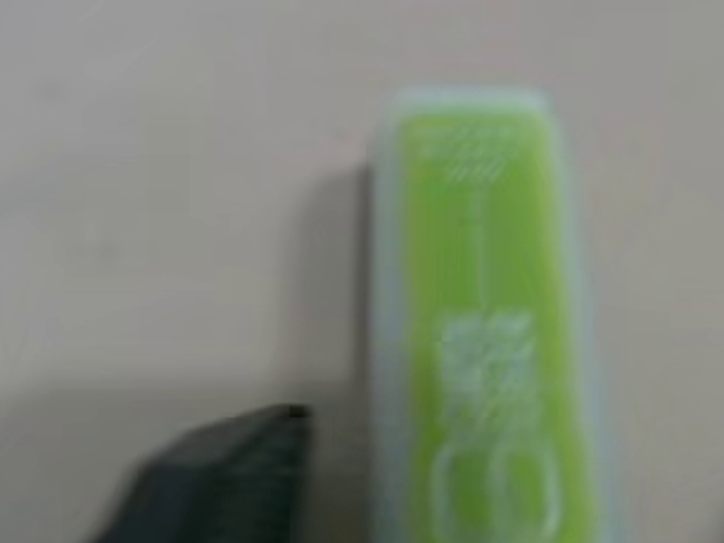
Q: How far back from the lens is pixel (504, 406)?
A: 0.090 meters
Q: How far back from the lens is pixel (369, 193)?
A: 0.132 meters
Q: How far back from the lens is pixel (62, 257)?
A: 0.127 meters
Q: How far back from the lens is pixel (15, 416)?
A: 0.114 meters
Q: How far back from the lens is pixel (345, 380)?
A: 0.117 meters
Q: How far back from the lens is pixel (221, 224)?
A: 0.130 meters
